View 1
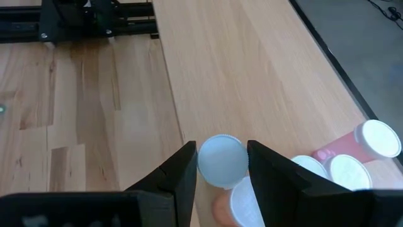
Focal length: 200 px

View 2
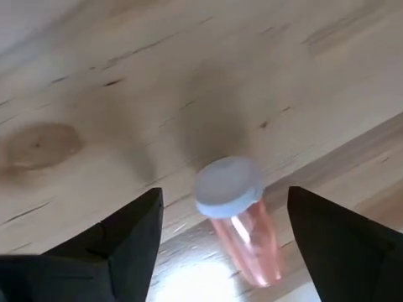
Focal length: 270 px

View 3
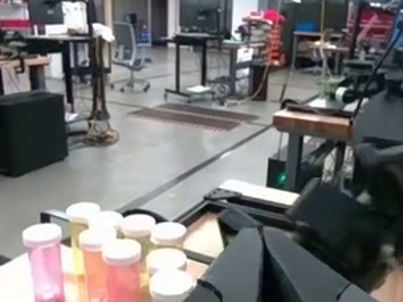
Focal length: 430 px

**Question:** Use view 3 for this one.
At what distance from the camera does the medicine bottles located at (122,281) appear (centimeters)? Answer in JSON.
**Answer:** {"answer_cm": 30.1}

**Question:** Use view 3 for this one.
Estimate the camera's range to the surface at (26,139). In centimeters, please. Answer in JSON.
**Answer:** {"answer_cm": 332.8}

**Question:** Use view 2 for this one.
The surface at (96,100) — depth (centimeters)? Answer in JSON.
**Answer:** {"answer_cm": 9.4}

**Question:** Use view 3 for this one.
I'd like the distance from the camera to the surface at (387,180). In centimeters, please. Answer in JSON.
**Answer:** {"answer_cm": 27.8}

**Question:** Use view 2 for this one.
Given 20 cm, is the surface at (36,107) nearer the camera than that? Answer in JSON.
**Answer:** {"answer": true}

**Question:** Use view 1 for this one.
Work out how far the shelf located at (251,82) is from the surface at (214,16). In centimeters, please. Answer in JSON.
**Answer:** {"answer_cm": 10.6}

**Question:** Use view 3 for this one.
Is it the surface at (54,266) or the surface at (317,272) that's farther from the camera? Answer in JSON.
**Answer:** {"answer": "surface at (54,266)"}

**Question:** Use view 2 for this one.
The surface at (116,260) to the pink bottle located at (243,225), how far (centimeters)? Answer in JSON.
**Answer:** {"answer_cm": 6.6}

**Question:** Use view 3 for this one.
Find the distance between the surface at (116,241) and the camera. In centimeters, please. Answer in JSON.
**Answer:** {"answer_cm": 31.2}

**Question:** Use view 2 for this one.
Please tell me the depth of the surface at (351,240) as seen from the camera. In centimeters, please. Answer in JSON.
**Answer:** {"answer_cm": 6.7}

